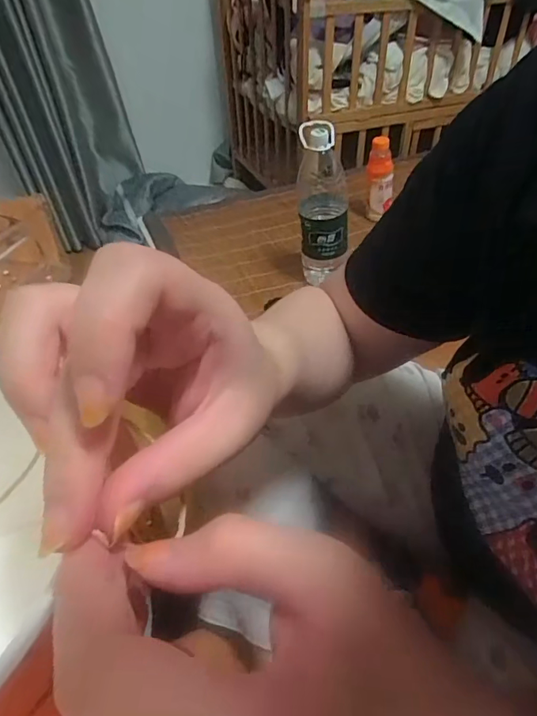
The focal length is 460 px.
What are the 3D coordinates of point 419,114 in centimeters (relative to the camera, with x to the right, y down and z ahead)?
(50.0, -80.1, 148.3)

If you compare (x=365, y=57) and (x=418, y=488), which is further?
(x=365, y=57)

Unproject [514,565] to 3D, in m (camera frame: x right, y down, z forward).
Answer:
(0.171, 0.144, 0.304)

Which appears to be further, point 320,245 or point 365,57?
point 365,57

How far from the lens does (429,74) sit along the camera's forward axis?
1.406m

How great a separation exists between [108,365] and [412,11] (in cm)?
156.9

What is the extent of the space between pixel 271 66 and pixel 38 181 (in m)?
0.890

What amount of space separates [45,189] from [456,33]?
143.9 centimetres

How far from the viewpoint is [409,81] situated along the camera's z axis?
1.413 m

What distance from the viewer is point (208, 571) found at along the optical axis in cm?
12.7

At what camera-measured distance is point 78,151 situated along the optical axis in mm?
1782

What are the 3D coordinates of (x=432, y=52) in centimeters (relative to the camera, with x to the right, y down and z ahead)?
(50.0, -92.2, 135.9)

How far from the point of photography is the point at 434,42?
1.341 m

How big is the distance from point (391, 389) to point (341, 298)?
18.8 centimetres

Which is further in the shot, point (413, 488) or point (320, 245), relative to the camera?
point (320, 245)

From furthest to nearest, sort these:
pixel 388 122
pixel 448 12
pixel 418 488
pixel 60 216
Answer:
1. pixel 60 216
2. pixel 388 122
3. pixel 448 12
4. pixel 418 488

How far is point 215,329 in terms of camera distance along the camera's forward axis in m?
0.160

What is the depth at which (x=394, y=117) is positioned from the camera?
1.466 metres

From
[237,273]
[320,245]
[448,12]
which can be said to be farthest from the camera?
[448,12]

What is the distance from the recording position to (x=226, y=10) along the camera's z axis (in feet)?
5.064

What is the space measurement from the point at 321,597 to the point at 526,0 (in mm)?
1847

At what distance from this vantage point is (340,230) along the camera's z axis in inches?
36.49

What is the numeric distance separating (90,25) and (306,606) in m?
2.010
